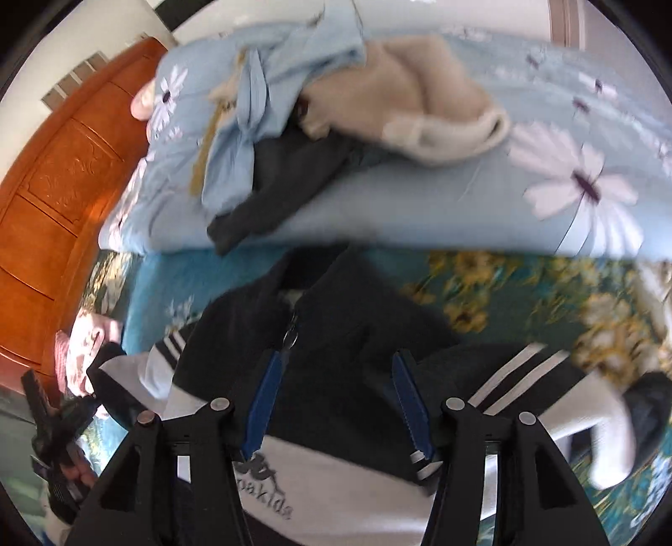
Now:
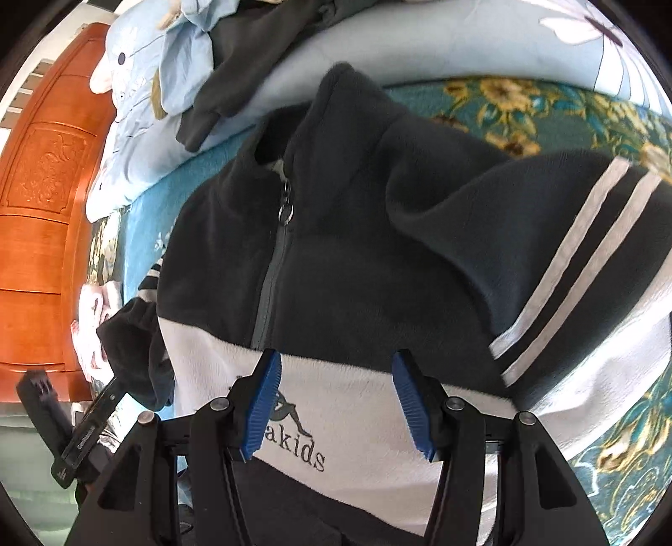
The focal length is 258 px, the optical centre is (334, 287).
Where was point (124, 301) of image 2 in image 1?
[124, 345]
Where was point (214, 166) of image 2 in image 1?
[233, 266]
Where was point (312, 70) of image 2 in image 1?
[331, 222]
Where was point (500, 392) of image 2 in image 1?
[416, 481]
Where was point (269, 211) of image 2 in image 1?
[279, 337]
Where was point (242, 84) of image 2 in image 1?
[273, 216]
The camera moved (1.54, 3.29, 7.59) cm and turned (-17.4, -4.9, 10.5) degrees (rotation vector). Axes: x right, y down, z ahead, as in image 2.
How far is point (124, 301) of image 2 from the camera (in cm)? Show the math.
Match in image 1: (124, 345)
Lens distortion: too large to triangulate
Estimated depth ≈ 35.2 cm
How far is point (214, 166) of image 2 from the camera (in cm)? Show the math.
Match in image 1: (233, 266)
Lens distortion: too large to triangulate
Estimated depth ≈ 24.4 cm
